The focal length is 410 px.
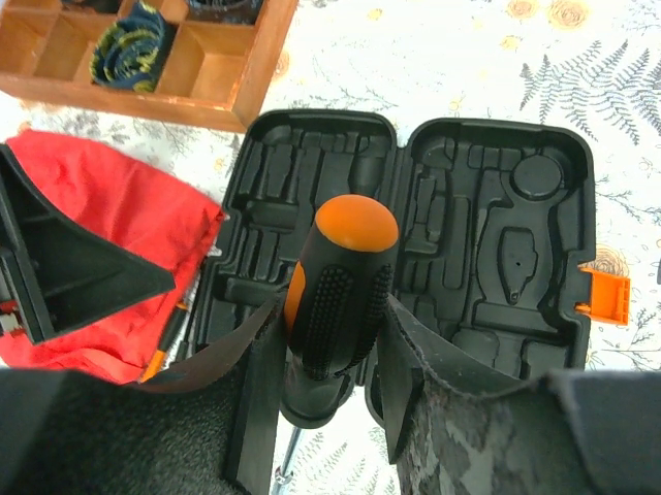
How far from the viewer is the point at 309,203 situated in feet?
1.165

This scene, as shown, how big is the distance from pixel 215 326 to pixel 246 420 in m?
0.286

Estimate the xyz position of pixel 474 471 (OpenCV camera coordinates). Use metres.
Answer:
(0.019, 0.030, 0.054)

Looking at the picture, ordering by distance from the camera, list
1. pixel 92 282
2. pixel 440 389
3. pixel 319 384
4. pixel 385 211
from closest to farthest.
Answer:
pixel 440 389
pixel 385 211
pixel 319 384
pixel 92 282

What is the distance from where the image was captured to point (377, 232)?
11.1 centimetres

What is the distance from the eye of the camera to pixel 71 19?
0.447 meters

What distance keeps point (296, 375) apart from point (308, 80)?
0.350 meters

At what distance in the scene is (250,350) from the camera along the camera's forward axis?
9.0 centimetres

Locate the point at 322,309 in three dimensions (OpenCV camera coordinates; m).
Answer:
(-0.003, 0.017, 0.118)

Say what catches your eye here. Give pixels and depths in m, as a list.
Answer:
- thick driver (341, 278): 0.111 m
- case (485, 227): 0.330 m

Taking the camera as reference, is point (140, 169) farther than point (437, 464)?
Yes

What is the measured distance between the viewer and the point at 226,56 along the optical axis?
440 millimetres

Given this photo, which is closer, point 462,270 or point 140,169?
point 462,270

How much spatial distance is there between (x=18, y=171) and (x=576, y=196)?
354 mm

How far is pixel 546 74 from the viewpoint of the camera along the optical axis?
35.9 centimetres

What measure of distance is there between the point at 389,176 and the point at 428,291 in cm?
10.0

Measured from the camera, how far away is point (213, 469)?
0.064m

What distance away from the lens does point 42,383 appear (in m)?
0.033
